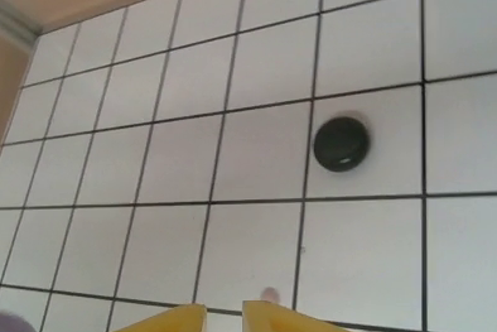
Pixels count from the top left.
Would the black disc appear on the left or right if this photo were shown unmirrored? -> right
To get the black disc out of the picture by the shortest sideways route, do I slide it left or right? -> right
